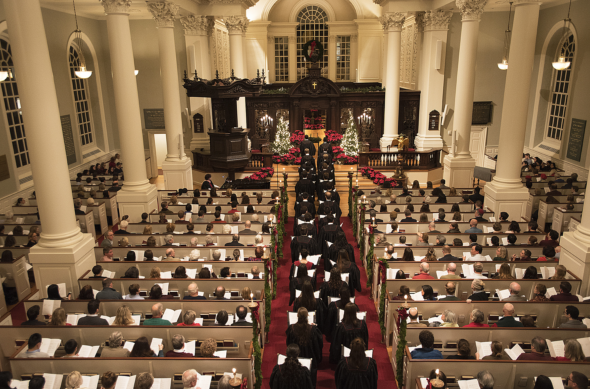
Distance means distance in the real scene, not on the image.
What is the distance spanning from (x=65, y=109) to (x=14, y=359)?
16173 millimetres

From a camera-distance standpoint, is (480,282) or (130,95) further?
(130,95)

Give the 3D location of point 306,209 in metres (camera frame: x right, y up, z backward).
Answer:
(0.35, -0.44, -12.86)

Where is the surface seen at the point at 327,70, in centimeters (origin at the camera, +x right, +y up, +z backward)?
(232, 875, -3035)

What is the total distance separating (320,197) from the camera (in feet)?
52.2

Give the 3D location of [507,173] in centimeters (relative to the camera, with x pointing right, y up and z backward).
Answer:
(659, 66, -1335)

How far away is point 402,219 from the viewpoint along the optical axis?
12.8 meters

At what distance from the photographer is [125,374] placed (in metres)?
6.22

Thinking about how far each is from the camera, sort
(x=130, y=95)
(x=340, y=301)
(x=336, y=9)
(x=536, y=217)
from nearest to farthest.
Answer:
1. (x=340, y=301)
2. (x=130, y=95)
3. (x=536, y=217)
4. (x=336, y=9)

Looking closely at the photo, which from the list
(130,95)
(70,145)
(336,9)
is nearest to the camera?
(130,95)

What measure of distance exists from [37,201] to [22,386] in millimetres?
4232

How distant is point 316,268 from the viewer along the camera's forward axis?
11977mm

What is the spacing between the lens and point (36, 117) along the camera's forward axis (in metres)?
8.50

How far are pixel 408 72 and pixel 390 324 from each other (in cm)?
1956

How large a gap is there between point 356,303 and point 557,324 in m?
4.16

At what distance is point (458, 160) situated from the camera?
57.3 ft

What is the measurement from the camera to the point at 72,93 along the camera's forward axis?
20517 millimetres

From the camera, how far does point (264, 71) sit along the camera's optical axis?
27.4 meters

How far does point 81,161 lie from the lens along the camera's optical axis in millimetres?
20818

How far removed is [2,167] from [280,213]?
33.8ft

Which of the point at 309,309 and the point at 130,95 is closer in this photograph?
the point at 309,309

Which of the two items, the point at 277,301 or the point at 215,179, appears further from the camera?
the point at 215,179

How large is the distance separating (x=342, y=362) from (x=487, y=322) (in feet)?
9.86
